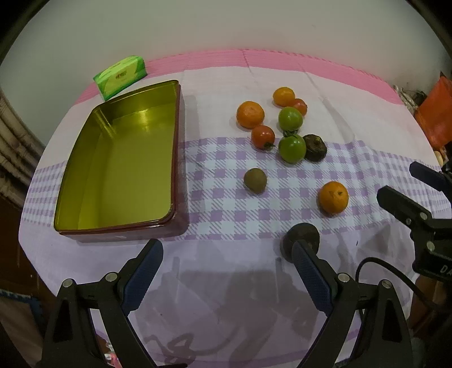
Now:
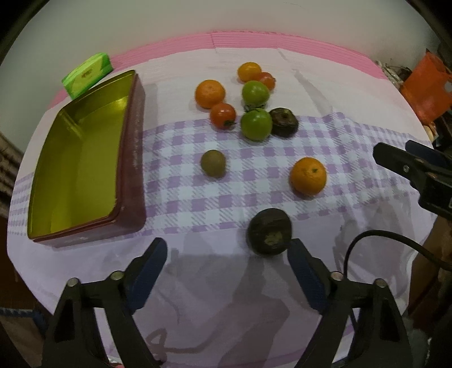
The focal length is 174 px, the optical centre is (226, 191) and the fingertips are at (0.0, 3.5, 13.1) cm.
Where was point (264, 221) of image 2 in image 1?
[299, 233]
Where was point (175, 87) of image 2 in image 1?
[215, 103]
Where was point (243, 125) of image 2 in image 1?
[281, 148]
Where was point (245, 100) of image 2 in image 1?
[281, 124]
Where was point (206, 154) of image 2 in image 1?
[250, 171]
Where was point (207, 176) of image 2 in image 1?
[249, 191]
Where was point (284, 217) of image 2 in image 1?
[315, 231]
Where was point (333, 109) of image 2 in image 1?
[355, 137]
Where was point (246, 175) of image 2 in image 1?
[282, 193]
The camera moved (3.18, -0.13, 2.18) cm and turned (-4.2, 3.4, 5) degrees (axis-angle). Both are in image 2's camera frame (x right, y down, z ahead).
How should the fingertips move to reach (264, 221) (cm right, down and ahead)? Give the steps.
Match in image 1: (299, 233)
Lens distortion: too large to triangulate
Estimated depth ≈ 13.0 cm
Right of the camera = (x - centre x) × depth / focal length = (264 - 226) × 13.0 / 174 = 2.8 cm
Down from the camera = (y - centre y) × depth / focal length = (221 - 191) × 13.0 / 174 = 2.2 cm
From the fingertips = (right, down, depth) - fingertips = (2.8, 2.2, 13.0) - (0.0, 3.5, 13.1) = (2.8, -1.3, -0.1) cm
Is that point where the fingertips would close? maybe
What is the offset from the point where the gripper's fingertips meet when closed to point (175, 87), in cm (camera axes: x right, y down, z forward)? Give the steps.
Match in image 1: (215, 103)
Lens distortion: too large to triangulate
Estimated depth ≈ 23.3 cm
Right of the camera ≈ -8.1 cm
Down from the camera ≈ -16.4 cm
From the fingertips = (right, down, depth) - fingertips = (-8.1, -16.4, 23.3) - (0.0, 3.5, 13.1) = (-8.1, -19.9, 10.2) cm
Is that point where the fingertips would close? no
